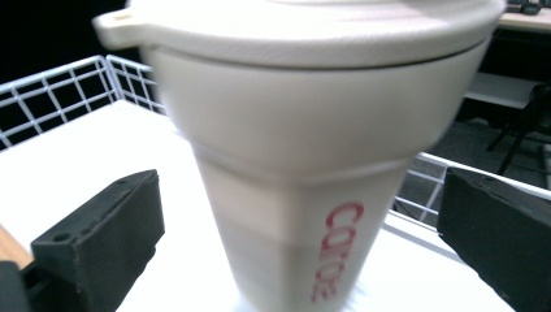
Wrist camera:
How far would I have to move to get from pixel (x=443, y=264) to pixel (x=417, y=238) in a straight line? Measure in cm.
about 1.9 cm

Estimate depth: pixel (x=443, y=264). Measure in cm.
about 16.4 cm

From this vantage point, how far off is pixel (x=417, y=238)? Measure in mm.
about 176 mm

